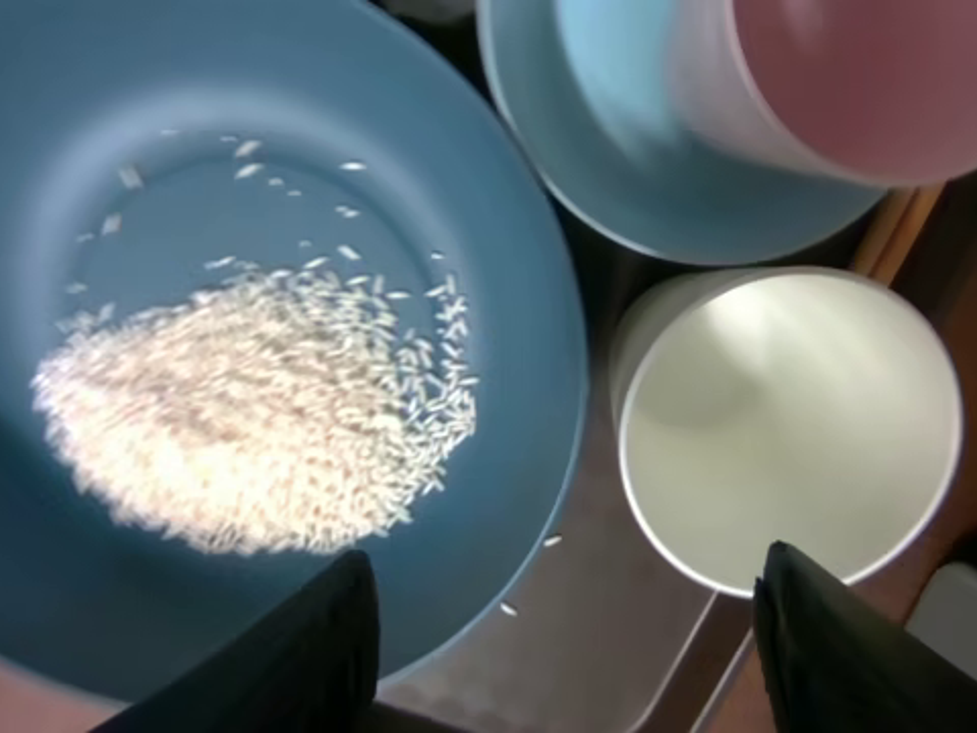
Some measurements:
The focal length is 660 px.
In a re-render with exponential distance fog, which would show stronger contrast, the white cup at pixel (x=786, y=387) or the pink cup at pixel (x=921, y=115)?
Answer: the pink cup
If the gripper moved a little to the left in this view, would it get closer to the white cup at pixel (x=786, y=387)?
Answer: no
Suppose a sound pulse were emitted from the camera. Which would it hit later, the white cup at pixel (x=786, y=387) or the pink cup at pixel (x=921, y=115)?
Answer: the white cup
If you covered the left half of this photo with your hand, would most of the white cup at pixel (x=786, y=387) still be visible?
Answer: yes
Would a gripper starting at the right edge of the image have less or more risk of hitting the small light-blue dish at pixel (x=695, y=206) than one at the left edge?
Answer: more
